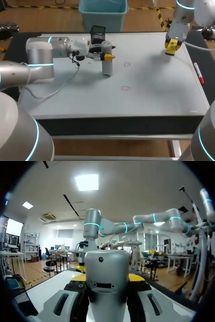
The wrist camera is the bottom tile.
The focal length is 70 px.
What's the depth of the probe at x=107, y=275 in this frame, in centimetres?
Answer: About 6.5 centimetres
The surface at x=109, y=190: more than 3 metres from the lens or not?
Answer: No
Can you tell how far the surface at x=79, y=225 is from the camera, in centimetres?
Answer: About 437.8 centimetres
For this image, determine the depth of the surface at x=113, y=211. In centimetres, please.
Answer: About 295.9 centimetres
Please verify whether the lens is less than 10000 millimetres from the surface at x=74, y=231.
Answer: Yes
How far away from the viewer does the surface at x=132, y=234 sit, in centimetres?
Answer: About 472.6 centimetres
